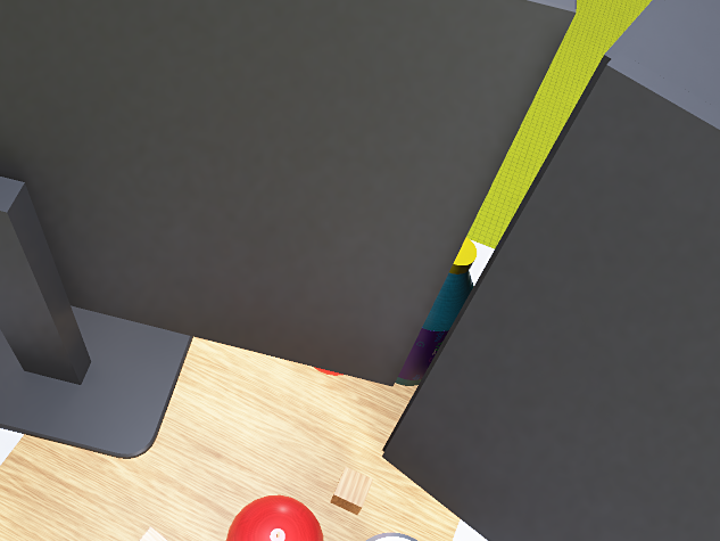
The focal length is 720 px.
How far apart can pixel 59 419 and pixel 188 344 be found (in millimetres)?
135

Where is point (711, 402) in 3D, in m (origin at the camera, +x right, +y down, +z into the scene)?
(0.177, 0.067, 0.368)

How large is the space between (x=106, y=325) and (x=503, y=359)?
0.420m

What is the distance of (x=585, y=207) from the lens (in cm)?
33.5

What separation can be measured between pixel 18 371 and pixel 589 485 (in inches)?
19.97

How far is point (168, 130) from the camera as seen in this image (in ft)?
1.279

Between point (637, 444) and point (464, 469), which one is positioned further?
point (464, 469)

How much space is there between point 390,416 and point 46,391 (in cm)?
32.7

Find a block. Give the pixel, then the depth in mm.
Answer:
(352, 491), 636 mm

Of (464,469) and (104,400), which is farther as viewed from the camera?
(104,400)

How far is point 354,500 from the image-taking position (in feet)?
2.073

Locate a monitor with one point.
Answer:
[171, 175]

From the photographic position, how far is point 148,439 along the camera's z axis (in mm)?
649

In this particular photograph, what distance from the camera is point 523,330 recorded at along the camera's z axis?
424mm

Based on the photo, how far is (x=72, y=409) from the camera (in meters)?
0.652

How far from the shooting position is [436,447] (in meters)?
0.598

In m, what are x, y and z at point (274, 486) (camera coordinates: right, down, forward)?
(-0.078, 0.197, 0.654)

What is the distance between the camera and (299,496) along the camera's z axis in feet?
2.143
